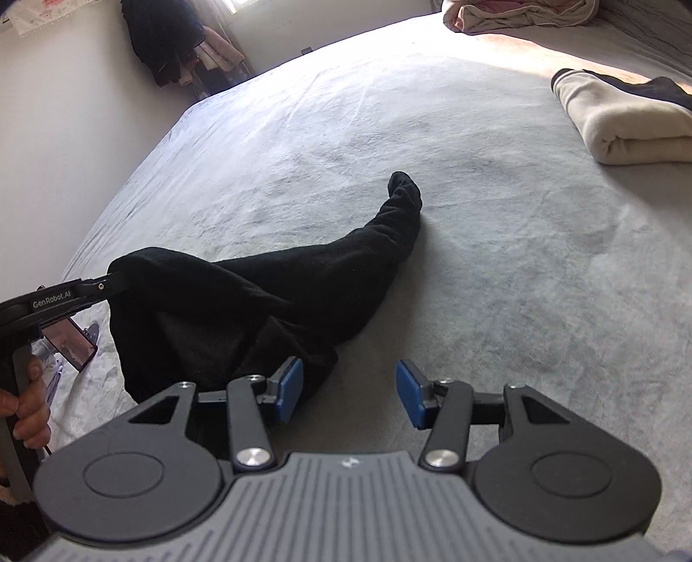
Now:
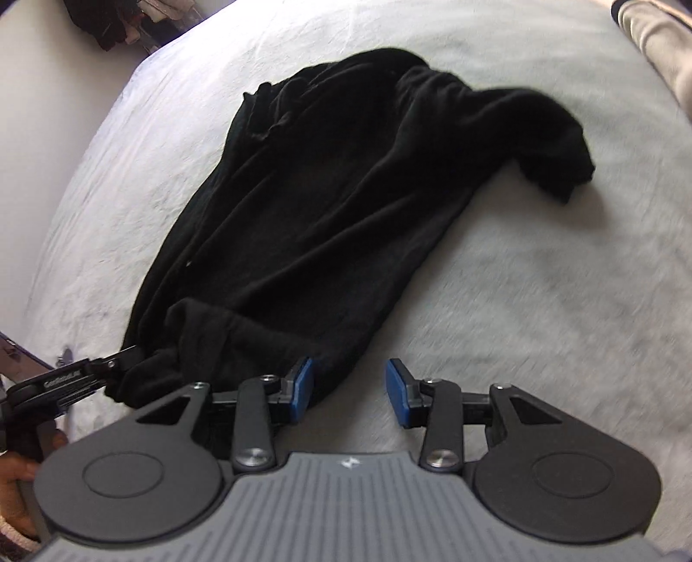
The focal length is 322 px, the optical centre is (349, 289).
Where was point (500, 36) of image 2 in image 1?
[455, 118]
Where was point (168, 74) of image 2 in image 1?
[216, 123]
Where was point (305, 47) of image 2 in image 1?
[322, 122]
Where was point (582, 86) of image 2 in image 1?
[502, 150]
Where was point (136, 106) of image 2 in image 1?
[184, 145]
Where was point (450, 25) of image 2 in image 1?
[424, 110]
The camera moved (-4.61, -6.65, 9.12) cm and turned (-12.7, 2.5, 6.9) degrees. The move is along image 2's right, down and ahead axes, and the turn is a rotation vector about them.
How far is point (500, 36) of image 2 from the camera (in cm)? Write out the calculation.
Same point in image 1: (455, 118)
Lens distortion: too large to triangulate
Estimated depth ≈ 18.9 cm
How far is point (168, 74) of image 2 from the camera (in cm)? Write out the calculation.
Same point in image 1: (216, 123)
Lens distortion: too large to triangulate
Estimated depth ≈ 52.7 cm
